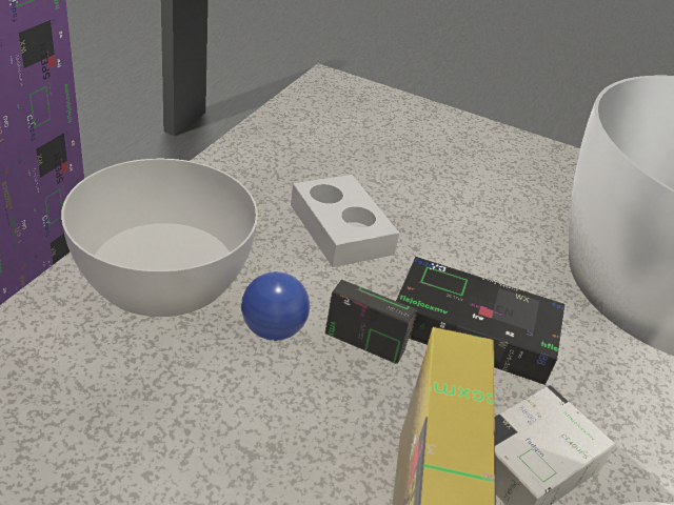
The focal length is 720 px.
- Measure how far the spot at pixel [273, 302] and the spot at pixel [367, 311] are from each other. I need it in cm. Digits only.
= 5.9
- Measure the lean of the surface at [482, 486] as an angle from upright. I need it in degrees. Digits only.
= 90
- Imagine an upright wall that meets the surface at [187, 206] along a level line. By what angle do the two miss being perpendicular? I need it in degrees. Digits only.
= 68
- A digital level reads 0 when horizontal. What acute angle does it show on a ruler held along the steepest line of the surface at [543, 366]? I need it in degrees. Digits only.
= 90
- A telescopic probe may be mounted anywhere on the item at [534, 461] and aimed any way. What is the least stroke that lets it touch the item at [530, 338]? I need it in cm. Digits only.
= 2.4
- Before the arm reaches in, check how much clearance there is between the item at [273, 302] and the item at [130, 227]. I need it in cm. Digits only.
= 1.3
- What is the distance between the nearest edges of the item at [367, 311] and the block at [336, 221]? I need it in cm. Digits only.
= 5.6
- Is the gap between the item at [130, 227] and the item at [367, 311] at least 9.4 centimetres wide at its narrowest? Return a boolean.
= false
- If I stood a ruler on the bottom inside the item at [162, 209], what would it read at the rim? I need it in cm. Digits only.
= 4.8
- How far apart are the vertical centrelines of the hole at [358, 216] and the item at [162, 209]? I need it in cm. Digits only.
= 14.7
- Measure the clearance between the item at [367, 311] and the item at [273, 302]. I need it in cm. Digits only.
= 1.2
